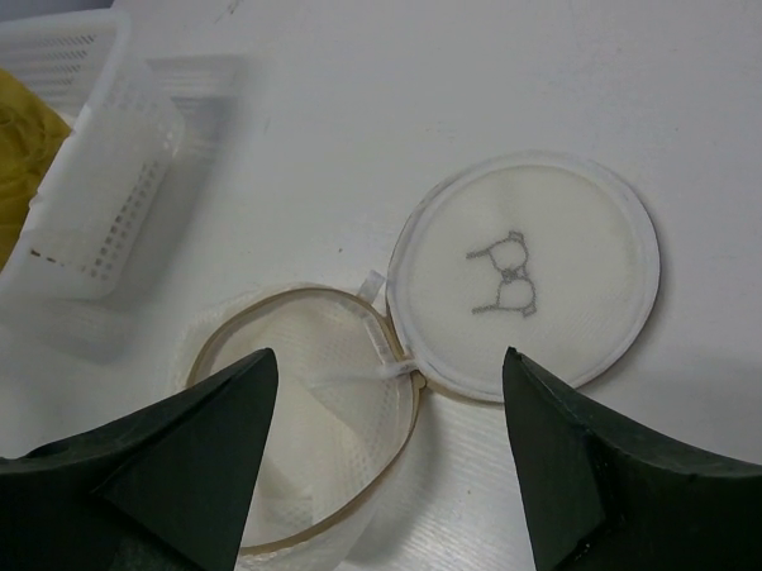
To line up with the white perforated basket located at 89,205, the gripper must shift left.
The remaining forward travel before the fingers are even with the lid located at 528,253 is 13.7 cm.
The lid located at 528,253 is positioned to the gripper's right.
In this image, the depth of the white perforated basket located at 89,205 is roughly 39.2 cm.
